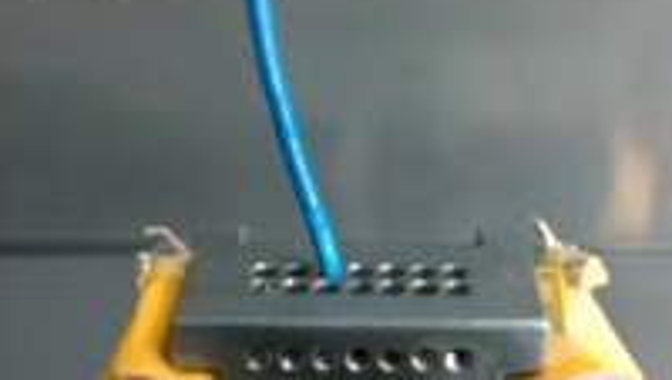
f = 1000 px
what depth is the grey connector at (351, 351) at
I need it in centimeters.

The depth of the grey connector at (351, 351) is 11.6 cm.

Is the spot at (535, 300) or the spot at (643, 92) the nearer one?

Of the spot at (643, 92) and the spot at (535, 300), the one nearer the lens is the spot at (535, 300).

Is the gap between the camera and the spot at (92, 132) smaller than 42 cm? Reply YES or NO.

YES

Is the spot at (616, 200) or the spot at (31, 253) the nearer one?

Between the spot at (616, 200) and the spot at (31, 253), the lens is nearest to the spot at (616, 200).

